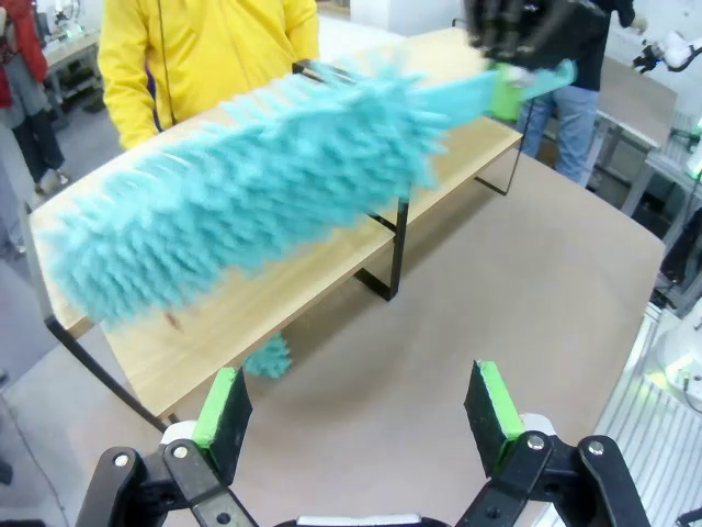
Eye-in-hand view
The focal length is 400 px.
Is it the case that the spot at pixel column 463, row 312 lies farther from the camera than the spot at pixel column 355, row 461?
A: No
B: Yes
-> B
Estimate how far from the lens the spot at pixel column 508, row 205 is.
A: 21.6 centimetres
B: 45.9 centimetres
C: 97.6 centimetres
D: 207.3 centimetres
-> C
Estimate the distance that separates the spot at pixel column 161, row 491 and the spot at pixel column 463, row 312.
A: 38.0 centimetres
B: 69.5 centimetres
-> B
